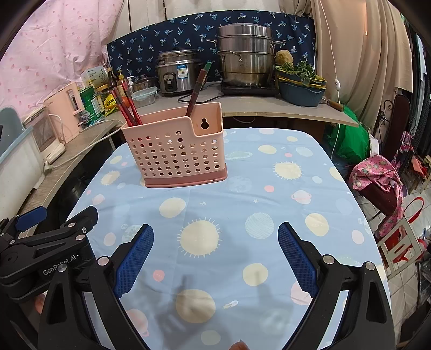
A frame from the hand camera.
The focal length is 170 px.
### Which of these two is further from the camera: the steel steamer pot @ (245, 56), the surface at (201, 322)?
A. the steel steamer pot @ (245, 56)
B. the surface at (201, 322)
A. the steel steamer pot @ (245, 56)

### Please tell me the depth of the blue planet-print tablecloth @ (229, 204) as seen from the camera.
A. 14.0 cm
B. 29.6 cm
B. 29.6 cm

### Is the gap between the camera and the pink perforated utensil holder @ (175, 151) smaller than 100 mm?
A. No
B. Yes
A. No

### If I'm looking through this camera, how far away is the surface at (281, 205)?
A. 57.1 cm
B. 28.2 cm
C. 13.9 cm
B. 28.2 cm

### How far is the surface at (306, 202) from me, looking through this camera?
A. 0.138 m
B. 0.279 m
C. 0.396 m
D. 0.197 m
B. 0.279 m

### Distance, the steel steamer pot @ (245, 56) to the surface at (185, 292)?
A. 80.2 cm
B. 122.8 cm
A. 80.2 cm

